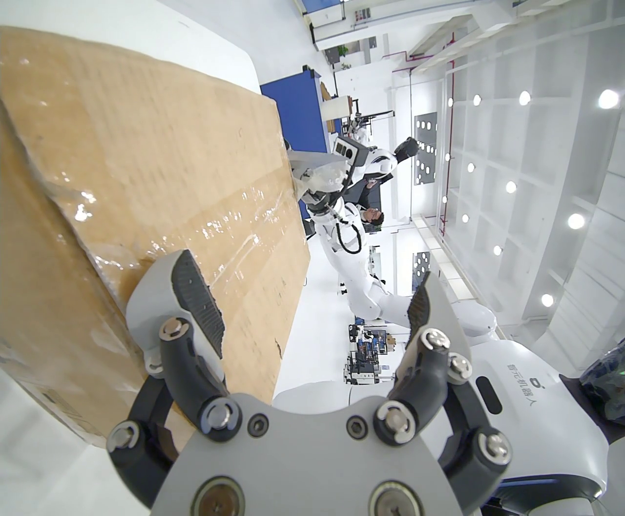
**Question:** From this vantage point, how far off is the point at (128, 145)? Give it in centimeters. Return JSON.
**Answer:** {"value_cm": 9.1}

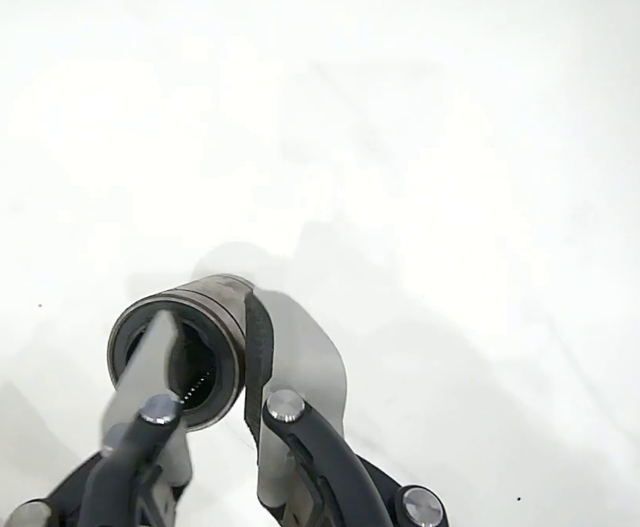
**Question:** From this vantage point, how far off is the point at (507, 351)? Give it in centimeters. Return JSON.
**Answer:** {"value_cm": 18.7}

